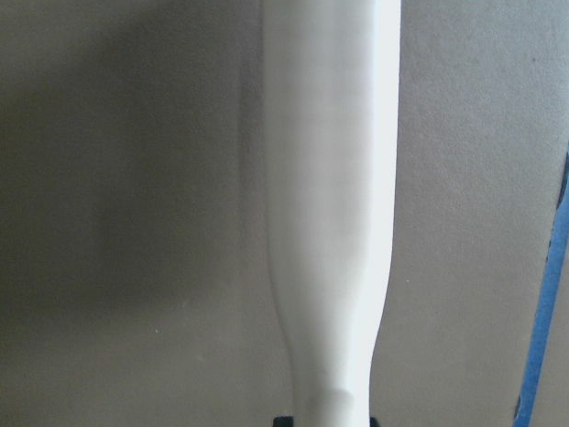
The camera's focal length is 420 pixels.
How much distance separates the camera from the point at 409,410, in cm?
22.8 centimeters

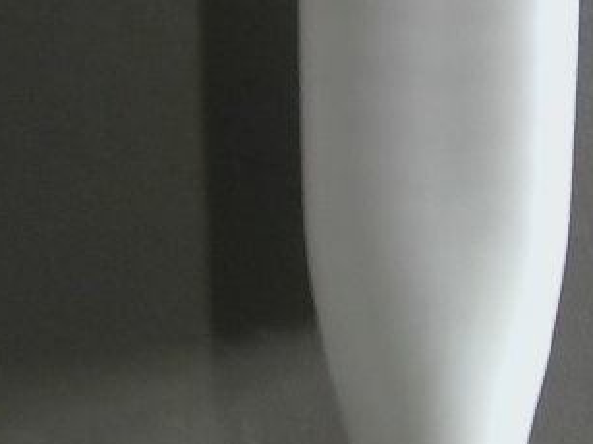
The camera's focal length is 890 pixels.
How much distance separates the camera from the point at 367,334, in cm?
12.6 centimeters

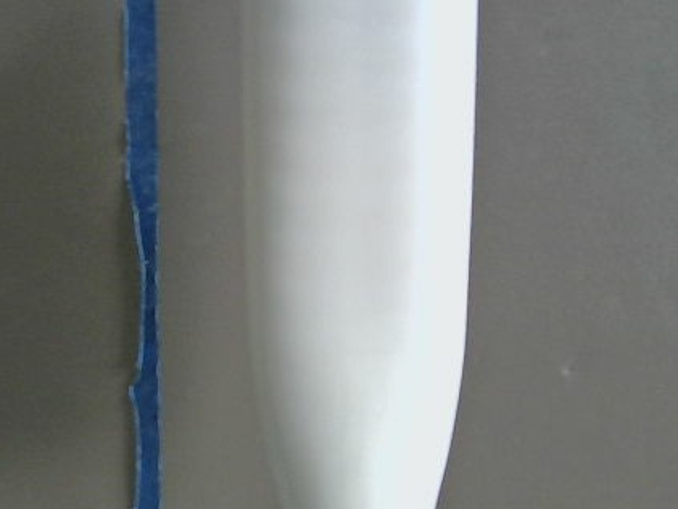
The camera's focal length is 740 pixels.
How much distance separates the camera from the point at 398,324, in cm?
12.1 centimeters

